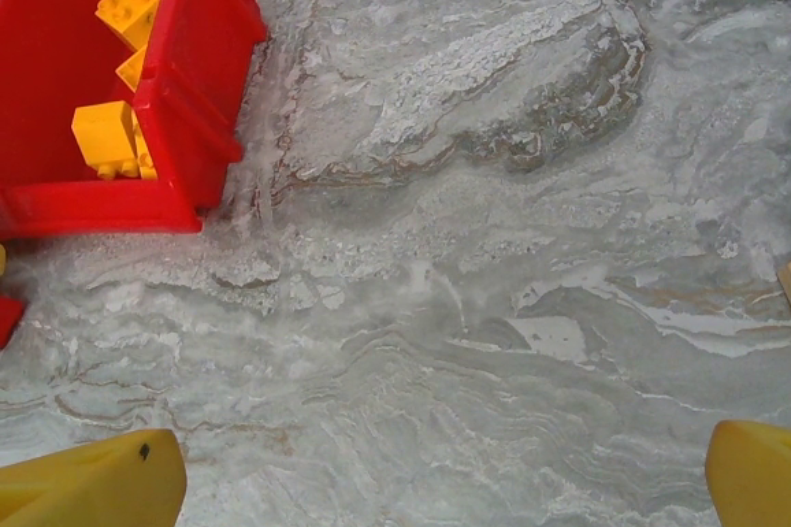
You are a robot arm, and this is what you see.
**Which horizontal and vertical shift centers the end effector on the yellow brick at (x=129, y=13)?**
18.6 centimeters left / 6.5 centimeters up

**Ignoring left-right and up-down, how far ahead of the fingers along the gripper's axis is the yellow brick at (x=129, y=13)?**
27.8 centimeters

